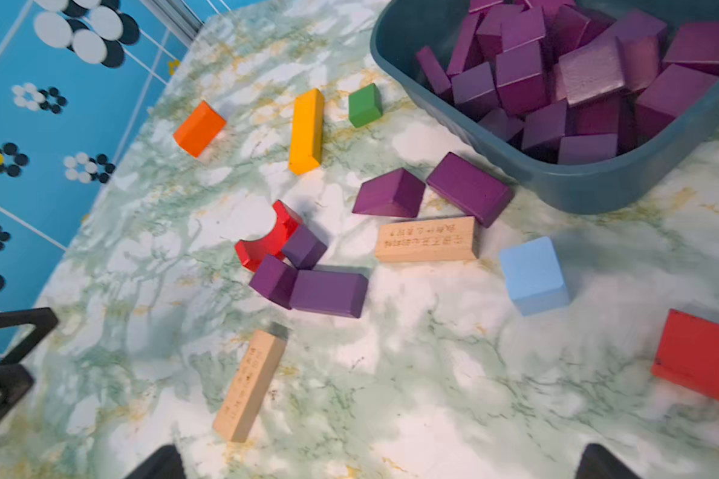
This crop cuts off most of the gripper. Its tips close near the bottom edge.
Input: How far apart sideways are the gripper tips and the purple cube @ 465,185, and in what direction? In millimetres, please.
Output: right 65
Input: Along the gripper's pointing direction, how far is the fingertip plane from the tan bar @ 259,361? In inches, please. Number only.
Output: 6.8
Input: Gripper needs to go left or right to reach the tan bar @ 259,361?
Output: left
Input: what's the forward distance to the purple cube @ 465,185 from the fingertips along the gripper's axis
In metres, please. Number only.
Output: 0.209
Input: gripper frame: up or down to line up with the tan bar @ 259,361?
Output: down
